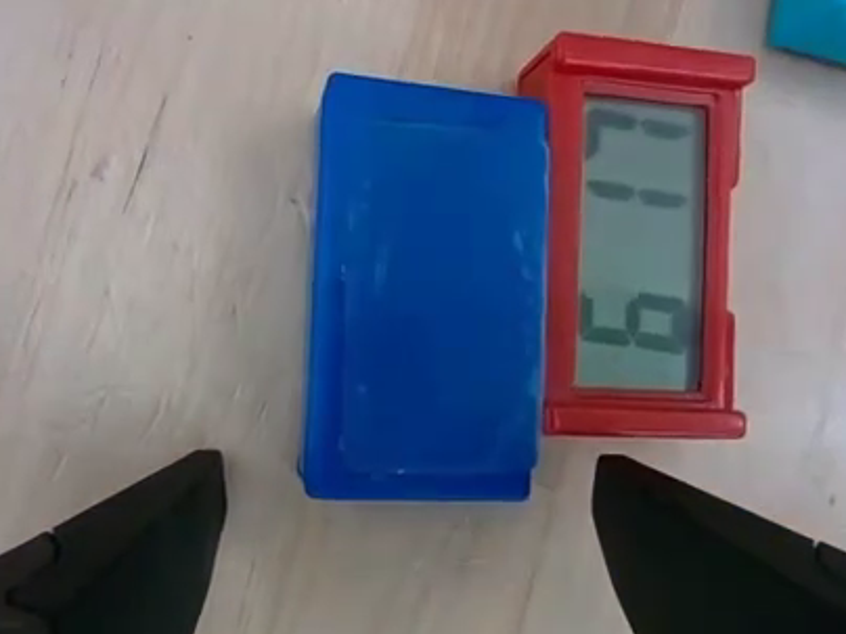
Operator: A list of the two items meant to run from right to left was accidentally written left to right. Which item heads that mistaken list, the red clock located at (639,97) or the dark blue block located at (426,348)?
Robot: the dark blue block
Operator: To help someone find the red clock located at (639,97), should I tell them to look right of the dark blue block located at (426,348) in the image?
Robot: yes
